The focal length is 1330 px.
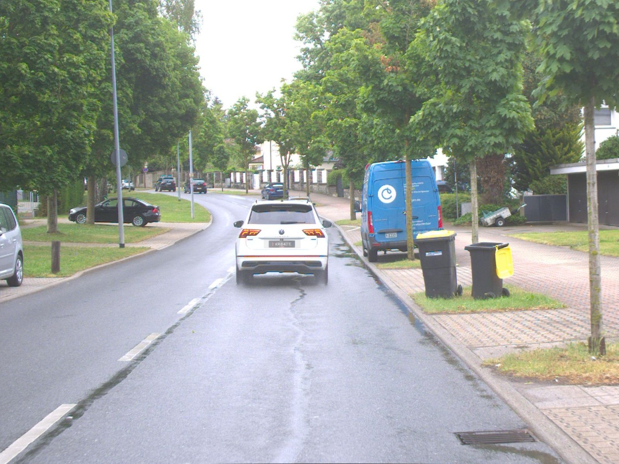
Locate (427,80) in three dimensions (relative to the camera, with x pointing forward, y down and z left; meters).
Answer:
(31.83, -3.61, -2.84)

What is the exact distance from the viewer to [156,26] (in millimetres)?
50121

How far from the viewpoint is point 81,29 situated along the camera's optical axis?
132ft

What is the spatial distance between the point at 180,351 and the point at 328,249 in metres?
10.8

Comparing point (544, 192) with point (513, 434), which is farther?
point (544, 192)

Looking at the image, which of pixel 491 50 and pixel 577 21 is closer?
pixel 577 21

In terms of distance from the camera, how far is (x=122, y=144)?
51097 mm

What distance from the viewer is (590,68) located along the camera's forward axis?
37.1 ft

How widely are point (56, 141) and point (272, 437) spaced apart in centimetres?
3366

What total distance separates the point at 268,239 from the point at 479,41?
252 inches

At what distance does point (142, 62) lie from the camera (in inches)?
1971

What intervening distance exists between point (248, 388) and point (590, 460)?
4.05 meters

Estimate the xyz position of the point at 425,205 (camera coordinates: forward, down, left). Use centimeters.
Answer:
(3402, -67, -298)

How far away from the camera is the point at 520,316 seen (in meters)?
17.8

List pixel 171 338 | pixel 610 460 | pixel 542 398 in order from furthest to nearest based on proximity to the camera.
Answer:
pixel 171 338 → pixel 542 398 → pixel 610 460

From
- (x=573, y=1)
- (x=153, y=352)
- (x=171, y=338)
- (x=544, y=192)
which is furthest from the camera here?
(x=544, y=192)

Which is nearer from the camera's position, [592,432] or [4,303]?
[592,432]

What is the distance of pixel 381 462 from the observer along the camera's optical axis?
26.6 feet

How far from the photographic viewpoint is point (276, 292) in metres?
24.8

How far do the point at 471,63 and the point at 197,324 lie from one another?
19.6ft

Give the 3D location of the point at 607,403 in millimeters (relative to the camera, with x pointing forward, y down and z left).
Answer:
(10185, 1309, -2291)

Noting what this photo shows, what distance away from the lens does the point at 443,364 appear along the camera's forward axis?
13434 millimetres

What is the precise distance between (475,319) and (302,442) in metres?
9.21
